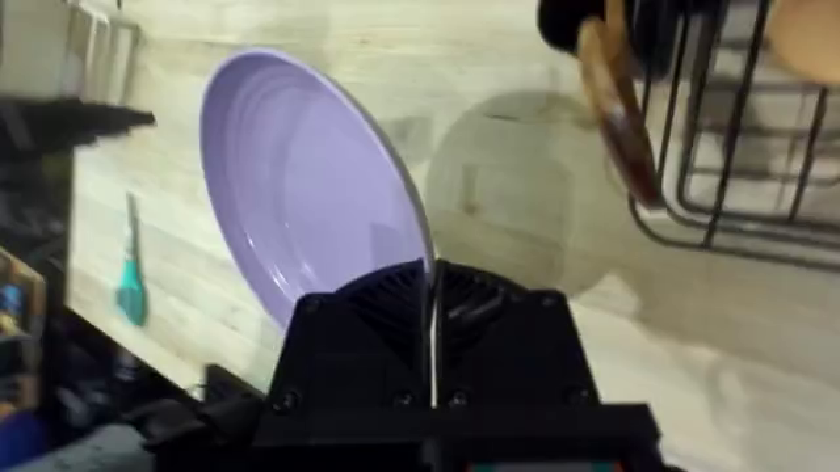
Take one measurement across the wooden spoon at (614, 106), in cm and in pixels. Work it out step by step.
True size ≈ 1.3 cm
Edges: (594, 111), (636, 102)
Size in the image = √((636 - 594)² + (111 - 102)²) = 43 px
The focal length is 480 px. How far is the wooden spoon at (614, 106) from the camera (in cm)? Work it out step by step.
Distance = focal length × true size / size in the image = 480 × 1.3 / 43 = 14.5 cm
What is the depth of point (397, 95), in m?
0.476
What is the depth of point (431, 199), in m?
0.465
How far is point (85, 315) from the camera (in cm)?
88.2
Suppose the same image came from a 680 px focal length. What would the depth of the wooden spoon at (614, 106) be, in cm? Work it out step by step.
Distance = focal length × true size / size in the image = 680 × 1.3 / 43 = 20.6 cm
